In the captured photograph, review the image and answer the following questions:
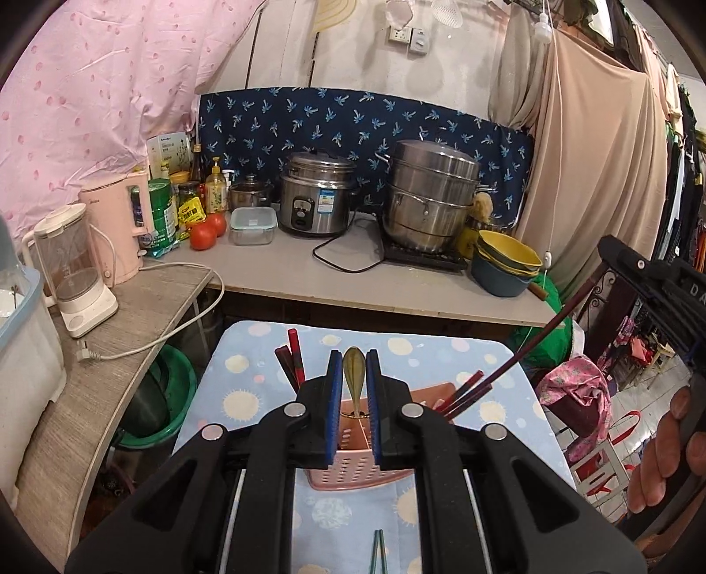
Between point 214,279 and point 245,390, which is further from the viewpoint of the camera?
point 214,279

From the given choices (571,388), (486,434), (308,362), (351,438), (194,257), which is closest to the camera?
(486,434)

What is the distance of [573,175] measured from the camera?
0.797 m

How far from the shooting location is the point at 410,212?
751 mm

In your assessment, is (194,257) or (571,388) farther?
(571,388)

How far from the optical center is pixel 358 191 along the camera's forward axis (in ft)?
3.620

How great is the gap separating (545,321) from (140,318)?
105.6cm

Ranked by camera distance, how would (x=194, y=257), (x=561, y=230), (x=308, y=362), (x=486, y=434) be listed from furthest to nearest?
1. (x=561, y=230)
2. (x=194, y=257)
3. (x=308, y=362)
4. (x=486, y=434)

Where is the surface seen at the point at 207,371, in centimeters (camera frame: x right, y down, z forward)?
(-27.5, 15.8, 43.8)

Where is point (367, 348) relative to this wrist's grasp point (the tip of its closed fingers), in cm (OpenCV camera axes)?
(2.9, 9.3, 41.9)

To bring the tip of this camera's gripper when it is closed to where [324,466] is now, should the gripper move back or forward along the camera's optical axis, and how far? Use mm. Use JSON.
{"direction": "back", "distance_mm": 65}

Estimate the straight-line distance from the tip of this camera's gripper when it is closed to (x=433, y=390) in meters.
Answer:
0.227

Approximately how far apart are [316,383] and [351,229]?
3.103 feet

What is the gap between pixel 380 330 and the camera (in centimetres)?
69.4

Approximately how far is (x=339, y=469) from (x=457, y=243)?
913 millimetres

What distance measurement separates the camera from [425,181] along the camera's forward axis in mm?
694

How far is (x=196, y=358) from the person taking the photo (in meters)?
0.694

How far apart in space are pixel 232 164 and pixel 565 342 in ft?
5.245

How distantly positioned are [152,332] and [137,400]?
0.219 m

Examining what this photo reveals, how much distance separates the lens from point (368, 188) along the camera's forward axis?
1.088 meters

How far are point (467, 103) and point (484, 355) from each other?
1.073 m

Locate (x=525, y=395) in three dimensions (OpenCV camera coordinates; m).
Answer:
(0.375, 0.237, 0.471)

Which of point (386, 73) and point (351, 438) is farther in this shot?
point (386, 73)

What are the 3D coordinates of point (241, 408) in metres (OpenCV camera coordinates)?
(-0.184, 0.199, 0.386)

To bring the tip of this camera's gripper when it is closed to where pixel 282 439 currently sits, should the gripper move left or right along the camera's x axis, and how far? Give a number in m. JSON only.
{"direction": "left", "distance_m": 0.020}

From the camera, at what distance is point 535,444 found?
36.2 centimetres

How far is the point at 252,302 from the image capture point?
707mm
